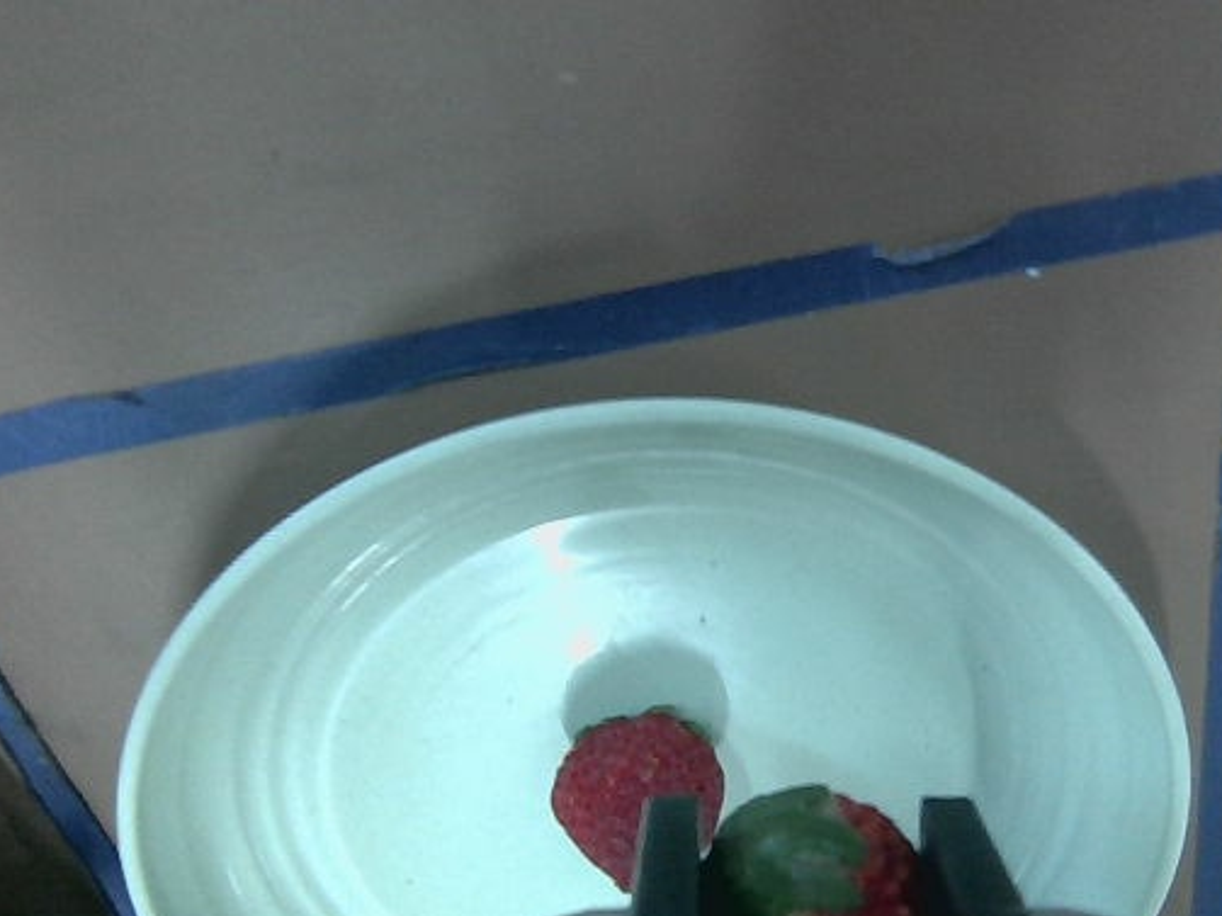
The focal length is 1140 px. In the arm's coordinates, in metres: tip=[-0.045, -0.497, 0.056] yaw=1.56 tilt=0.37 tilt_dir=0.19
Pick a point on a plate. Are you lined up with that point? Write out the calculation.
Plate: pixel (878, 630)
Where the gripper would land: (815, 855)
Offset right in the image ~ 0.019 m
Offset up in the image ~ -0.003 m
Image right, in the arm's axes = (cos(yaw), sin(yaw)) = (cos(1.56), sin(1.56)) = (0.011, 1.000)
Image up, in the arm's axes = (-sin(yaw), cos(yaw)) = (-1.000, 0.011)
Move = offset right * image right + offset up * image up = 0.019 * (0.011, 1.000) + (-0.003) * (-1.000, 0.011) = (0.003, 0.019) m
Target = tip + move = (-0.045, -0.497) + (0.003, 0.019) = (-0.042, -0.478) m
Length of the move = sqrt(0.003**2 + 0.019**2) = 0.019 m
Lined up (within 0.02 m)? 0.019 < 0.02, so yes
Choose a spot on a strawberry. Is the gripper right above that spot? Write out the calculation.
Strawberry: pixel (807, 880)
Where the gripper would land: (815, 855)
Offset right in the image ~ -0.003 m
Offset up in the image ~ 0.009 m, after correcting for the viewing angle (in raw pixels, the point is below the landing spot)
Image right, in the arm's axes = (cos(yaw), sin(yaw)) = (cos(1.56), sin(1.56)) = (0.011, 1.000)
Image up, in the arm's axes = (-sin(yaw), cos(yaw)) = (-1.000, 0.011)
Move = offset right * image right + offset up * image up = -0.003 * (0.011, 1.000) + 0.009 * (-1.000, 0.011) = (-0.009, -0.003) m
Target = tip + move = (-0.045, -0.497) + (-0.009, -0.003) = (-0.054, -0.500) m
Length of the move = sqrt((-0.009)**2 + (-0.003)**2) = 0.009 m
Lined up (within 0.02 m)? 0.009 < 0.02, so yes
